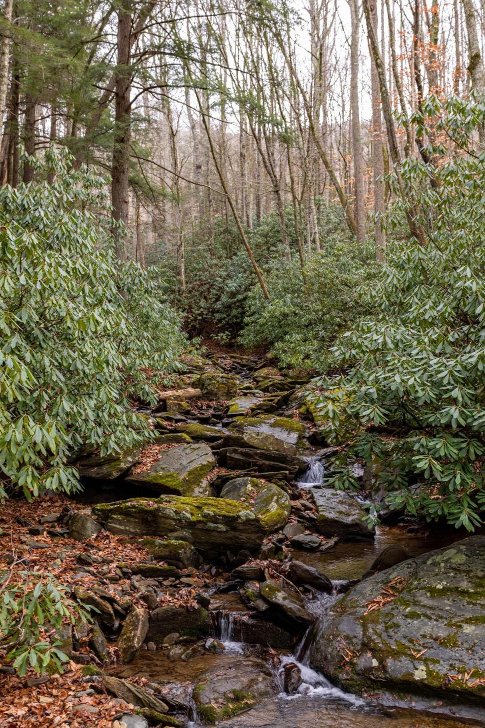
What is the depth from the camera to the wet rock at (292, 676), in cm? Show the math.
Edge pixels: (292, 662), (292, 694)
Physical span parallel to the image plane: about 32.2 cm
Apparent span = 694 - 662 = 32 px
Focal length: about 490 px
Distance = focal length * physical span / apparent span = 490 * 32.2 / 32 = 493.1 cm
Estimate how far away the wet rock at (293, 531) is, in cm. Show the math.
Edge pixels: (282, 533), (303, 526)
Physical span parallel to the image plane: about 36.1 cm
Apparent span = sqrt((303 - 282)^2 + (533 - 526)^2) = 22 px
Distance = focal length * physical span / apparent span = 490 * 36.1 / 22 = 804.0 cm
